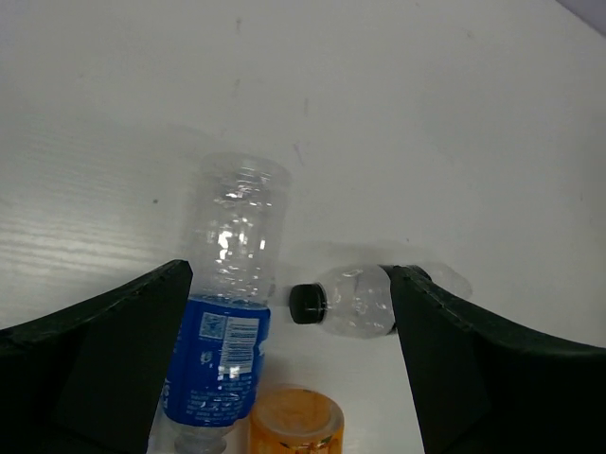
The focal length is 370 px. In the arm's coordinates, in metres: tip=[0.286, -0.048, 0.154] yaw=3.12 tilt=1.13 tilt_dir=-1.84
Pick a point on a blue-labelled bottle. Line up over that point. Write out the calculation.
Blue-labelled bottle: at (227, 323)
Going straight down, the gripper lands at: (206, 284)
Gap right in the picture ≈ 0.000 m
Gap up in the picture ≈ -0.024 m
Picture right, in the arm's axes = (cos(yaw), sin(yaw)) = (cos(3.12), sin(3.12)) = (-1.000, 0.022)
Picture up, in the arm's axes = (-sin(yaw), cos(yaw)) = (-0.022, -1.000)
Move = gap right × picture right + gap up × picture up = 0.000 × (-1.000, 0.022) + (-0.024) × (-0.022, -1.000) = (0.001, 0.024) m
Target = tip + move = (0.286, -0.048) + (0.001, 0.024) = (0.287, -0.024) m
Length of the move = √(0.001² + 0.024²) = 0.024 m
Lined up before the move (within 0.02 m)? 0.024 ≥ 0.02, so no
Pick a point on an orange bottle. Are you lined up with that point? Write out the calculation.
Orange bottle: at (294, 421)
Going straight down, the gripper lands at: (206, 284)
Gap right in the picture ≈ 0.053 m
Gap up in the picture ≈ -0.090 m
Picture right, in the arm's axes = (cos(yaw), sin(yaw)) = (cos(3.12), sin(3.12)) = (-1.000, 0.022)
Picture up, in the arm's axes = (-sin(yaw), cos(yaw)) = (-0.022, -1.000)
Move = gap right × picture right + gap up × picture up = 0.053 × (-1.000, 0.022) + (-0.090) × (-0.022, -1.000) = (-0.051, 0.091) m
Target = tip + move = (0.286, -0.048) + (-0.051, 0.091) = (0.235, 0.043) m
Length of the move = √((-0.051)² + 0.091²) = 0.104 m
Lined up (within 0.02 m)? 0.104 ≥ 0.02, so no
